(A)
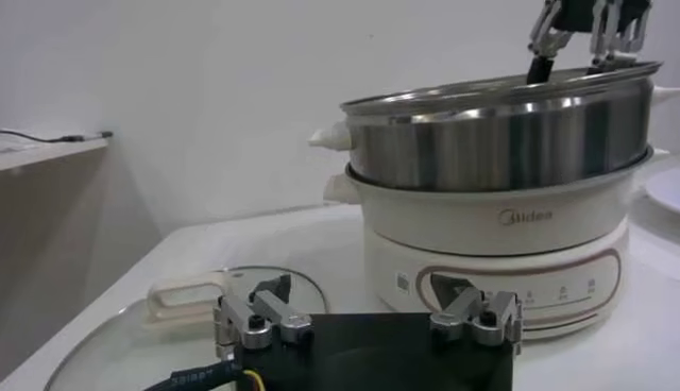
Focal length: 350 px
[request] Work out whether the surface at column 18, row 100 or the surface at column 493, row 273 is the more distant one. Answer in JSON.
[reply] {"estimate": "surface at column 18, row 100"}
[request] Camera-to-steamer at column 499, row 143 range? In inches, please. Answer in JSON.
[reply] {"estimate_in": 9.8}
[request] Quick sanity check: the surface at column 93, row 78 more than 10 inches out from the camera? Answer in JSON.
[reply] {"estimate": true}
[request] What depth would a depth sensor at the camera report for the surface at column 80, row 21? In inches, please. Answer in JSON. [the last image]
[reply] {"estimate_in": 25.2}
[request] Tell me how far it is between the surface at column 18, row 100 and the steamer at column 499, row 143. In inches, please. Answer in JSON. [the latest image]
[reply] {"estimate_in": 34.5}
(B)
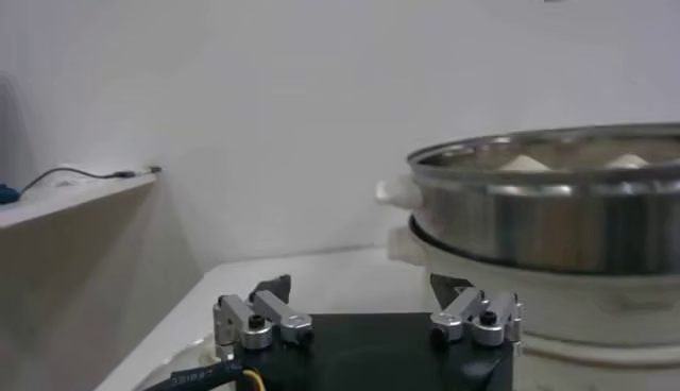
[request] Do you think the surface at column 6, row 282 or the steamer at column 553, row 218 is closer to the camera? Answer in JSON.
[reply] {"estimate": "steamer at column 553, row 218"}
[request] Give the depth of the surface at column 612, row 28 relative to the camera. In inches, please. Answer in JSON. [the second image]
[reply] {"estimate_in": 23.8}
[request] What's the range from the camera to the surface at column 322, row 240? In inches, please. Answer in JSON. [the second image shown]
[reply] {"estimate_in": 28.9}
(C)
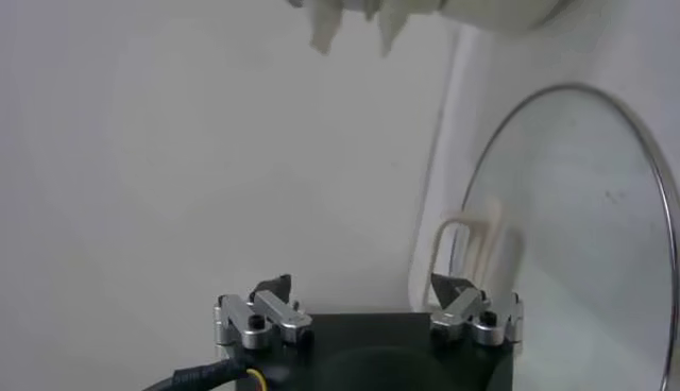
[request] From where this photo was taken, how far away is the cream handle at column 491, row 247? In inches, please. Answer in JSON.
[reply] {"estimate_in": 11.3}
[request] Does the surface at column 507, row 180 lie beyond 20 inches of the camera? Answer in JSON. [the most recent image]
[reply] {"estimate": false}
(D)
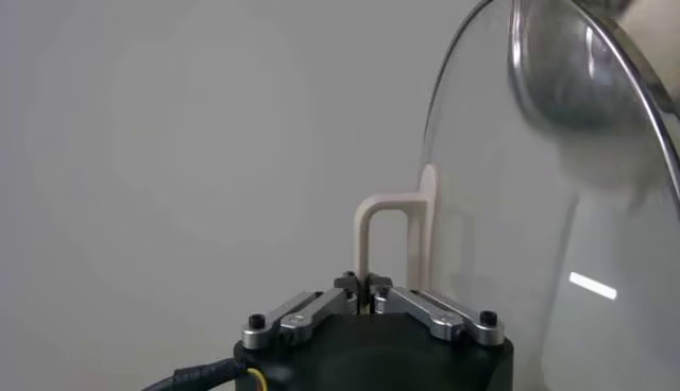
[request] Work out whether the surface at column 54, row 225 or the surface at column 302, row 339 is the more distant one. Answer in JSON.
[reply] {"estimate": "surface at column 54, row 225"}
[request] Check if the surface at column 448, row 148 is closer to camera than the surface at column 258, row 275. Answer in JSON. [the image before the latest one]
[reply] {"estimate": true}
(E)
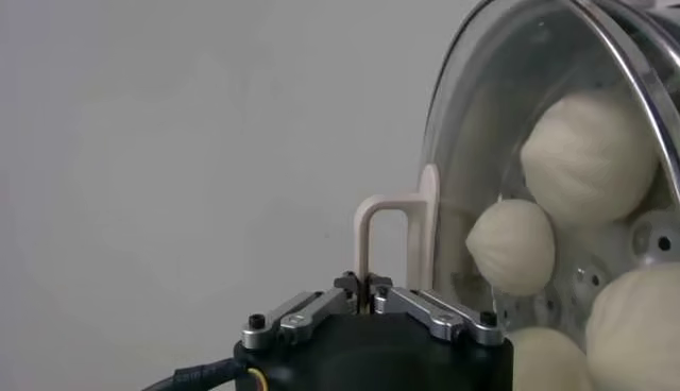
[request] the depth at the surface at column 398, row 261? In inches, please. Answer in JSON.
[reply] {"estimate_in": 22.0}
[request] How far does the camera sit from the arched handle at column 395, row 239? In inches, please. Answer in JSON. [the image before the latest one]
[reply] {"estimate_in": 22.9}
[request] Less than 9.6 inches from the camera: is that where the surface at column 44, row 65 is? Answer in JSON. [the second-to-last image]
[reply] {"estimate": false}
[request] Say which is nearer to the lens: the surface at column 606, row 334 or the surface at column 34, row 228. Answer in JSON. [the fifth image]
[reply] {"estimate": "surface at column 606, row 334"}
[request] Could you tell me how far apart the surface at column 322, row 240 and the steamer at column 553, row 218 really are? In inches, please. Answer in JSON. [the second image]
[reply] {"estimate_in": 21.2}
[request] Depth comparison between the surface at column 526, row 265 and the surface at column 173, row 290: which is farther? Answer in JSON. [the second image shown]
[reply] {"estimate": "surface at column 173, row 290"}
